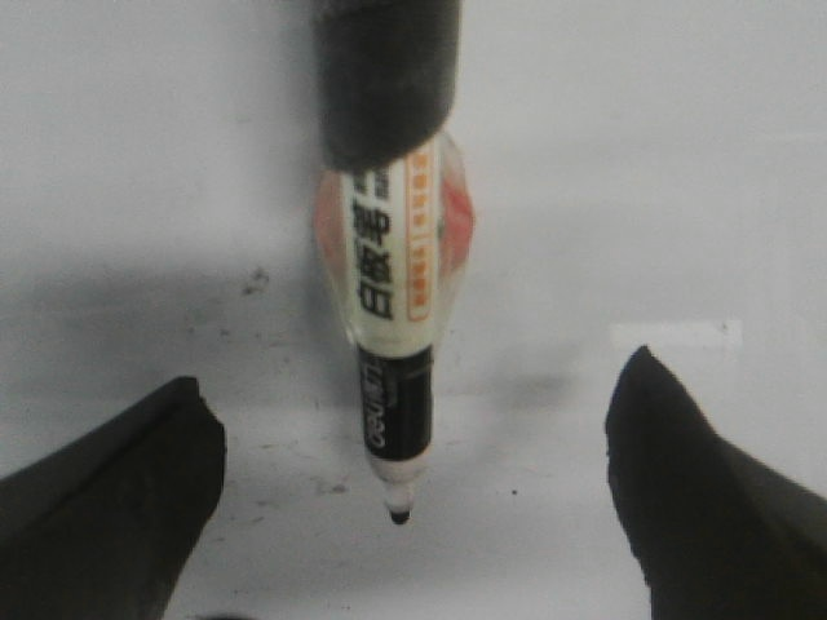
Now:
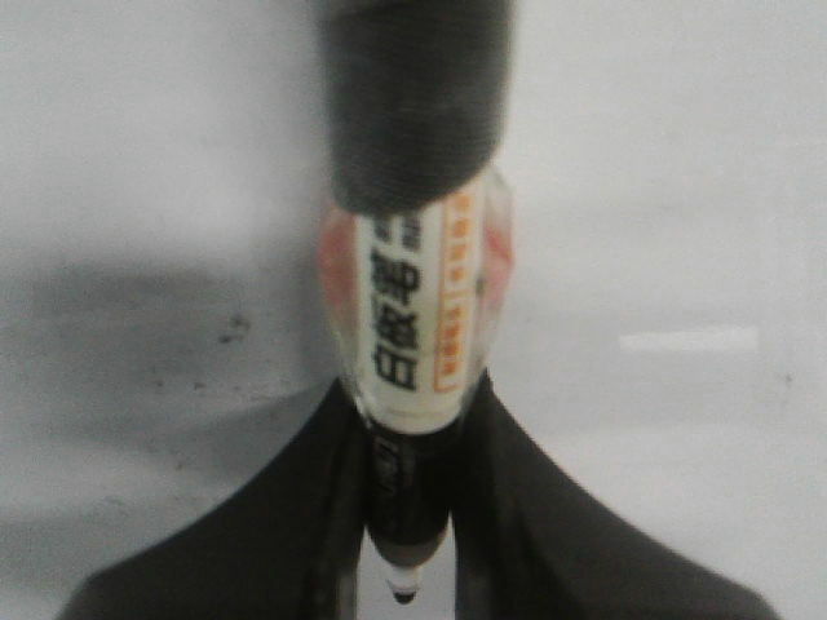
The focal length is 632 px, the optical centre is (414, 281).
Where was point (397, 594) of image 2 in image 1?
[393, 514]
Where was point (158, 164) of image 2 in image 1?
[199, 140]
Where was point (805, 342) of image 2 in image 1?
[734, 293]
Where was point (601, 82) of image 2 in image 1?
[556, 73]
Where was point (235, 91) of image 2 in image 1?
[263, 80]
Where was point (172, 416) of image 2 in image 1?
[202, 359]
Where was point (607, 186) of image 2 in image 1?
[564, 159]
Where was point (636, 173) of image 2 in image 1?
[587, 148]
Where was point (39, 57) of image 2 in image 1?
[107, 52]
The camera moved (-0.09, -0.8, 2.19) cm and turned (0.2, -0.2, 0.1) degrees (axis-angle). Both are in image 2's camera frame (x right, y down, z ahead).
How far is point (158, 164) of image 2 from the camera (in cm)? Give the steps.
Match in image 1: (199, 140)
Lens distortion: small
Corrected for the turn = (199, 140) rotated by (-0.2, 0.2, -0.1) degrees = (201, 143)
Disparity in x = 201 - 158 = 43 px
Pixels from centre = 201 - 414 = -213 px
Depth = (focal length * move right - pixels from centre * move ahead) / disparity = (632 * (-0.09) - (-213) * 2.19) / 43 = (-56.88 - (-466.47)) / 43 = 409.59 / 43 = 9.5 cm
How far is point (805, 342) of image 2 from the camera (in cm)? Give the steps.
Match in image 1: (734, 293)
Lens distortion: small
Corrected for the turn = (734, 293) rotated by (-0.2, 0.2, -0.1) degrees = (737, 295)
Disparity in x = 737 - 805 = -68 px
Pixels from centre = 737 - 414 = 323 px
Depth = (focal length * move right - pixels from centre * move ahead) / disparity = (632 * (-0.09) - 323 * 2.19) / (-68) = (-56.88 - 707.37) / (-68) = -764.25 / (-68) = 11.2 cm
